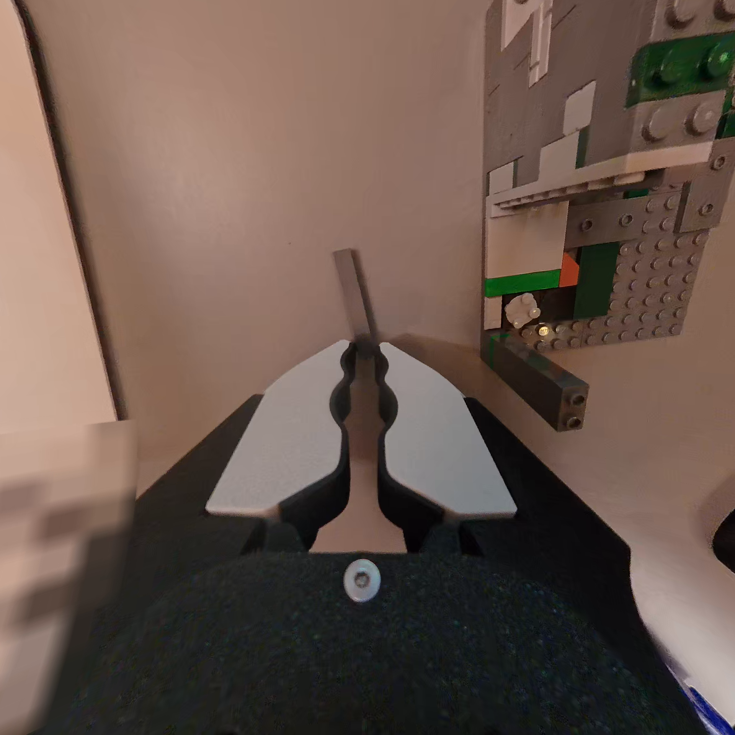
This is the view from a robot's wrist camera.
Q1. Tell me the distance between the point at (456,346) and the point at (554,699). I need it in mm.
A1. 127

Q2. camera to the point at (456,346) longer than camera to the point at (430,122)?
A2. yep

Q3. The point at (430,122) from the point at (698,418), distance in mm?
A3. 212

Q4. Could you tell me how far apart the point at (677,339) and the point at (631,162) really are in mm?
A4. 144

